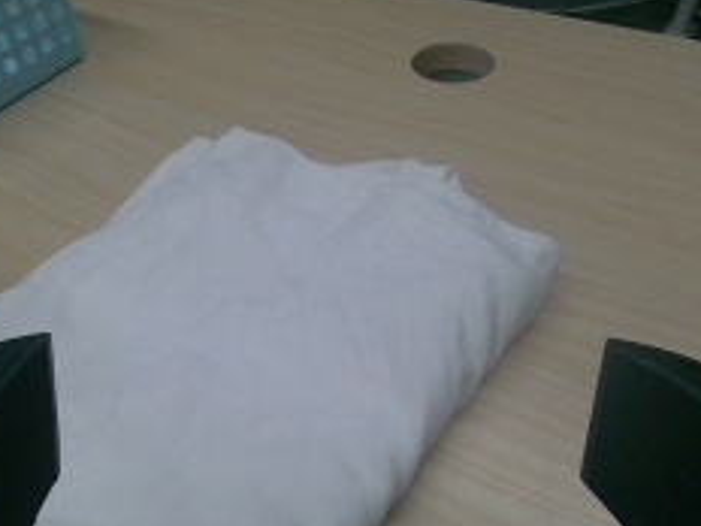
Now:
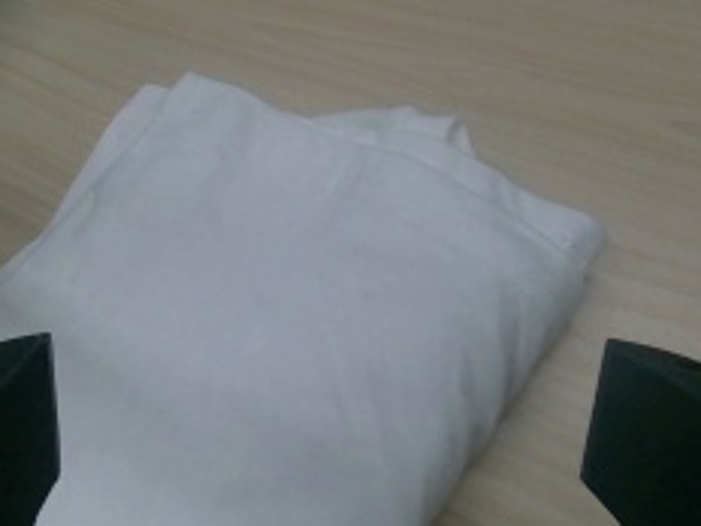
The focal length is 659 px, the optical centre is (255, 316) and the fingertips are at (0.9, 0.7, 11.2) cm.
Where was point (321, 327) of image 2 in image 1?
[341, 300]
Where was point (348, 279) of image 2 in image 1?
[365, 266]
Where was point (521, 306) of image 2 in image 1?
[502, 286]
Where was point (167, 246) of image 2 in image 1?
[212, 240]
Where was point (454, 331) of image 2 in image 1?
[452, 300]
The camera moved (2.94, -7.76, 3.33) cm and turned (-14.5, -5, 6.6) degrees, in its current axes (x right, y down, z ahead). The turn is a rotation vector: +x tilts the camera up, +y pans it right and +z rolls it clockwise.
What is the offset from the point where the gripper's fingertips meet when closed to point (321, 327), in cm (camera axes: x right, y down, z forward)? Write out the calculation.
Match in image 1: (341, 300)
Lens distortion: small
With the camera's turn undone = (341, 300) rotated by (14.5, 5, -6.6) degrees = (393, 113)
Disparity in y = 113 - 327 = -214 px
Pixels from centre = 113 - 316 = -203 px
Depth = (focal length * move down - pixels from centre * move ahead) / disparity = (659 * (-7.76) - (-203) * 3.33) / (-214) = (-5113.84 - (-675.99)) / (-214) = -4437.85 / (-214) = 20.7 cm
Right of the camera = (x - centre x) * depth / focal length = (321 - 255) * 20.7 / 659 = 2.1 cm
Down from the camera = (y - centre y) * depth / focal length = (327 - 316) * 20.7 / 659 = 0.3 cm
Offset = (right, down, depth) - fingertips = (2.1, 0.3, 20.7) - (0.9, 0.7, 11.2) = (1.2, -0.4, 9.5) cm
Between the fingers? no
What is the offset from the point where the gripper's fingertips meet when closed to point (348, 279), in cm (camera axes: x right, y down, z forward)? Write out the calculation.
Match in image 1: (365, 266)
Lens distortion: small
With the camera's turn undone = (365, 266) rotated by (14.5, 5, -6.6) degrees = (416, 72)
Disparity in y = 72 - 279 = -207 px
Pixels from centre = 72 - 316 = -244 px
Depth = (focal length * move down - pixels from centre * move ahead) / disparity = (659 * (-7.76) - (-244) * 3.33) / (-207) = (-5113.84 - (-812.52)) / (-207) = -4301.32 / (-207) = 20.8 cm
Right of the camera = (x - centre x) * depth / focal length = (348 - 255) * 20.8 / 659 = 2.9 cm
Down from the camera = (y - centre y) * depth / focal length = (279 - 316) * 20.8 / 659 = -1.2 cm
Offset = (right, down, depth) - fingertips = (2.9, -1.2, 20.8) - (0.9, 0.7, 11.2) = (2.0, -1.9, 9.6) cm
Between the fingers? no
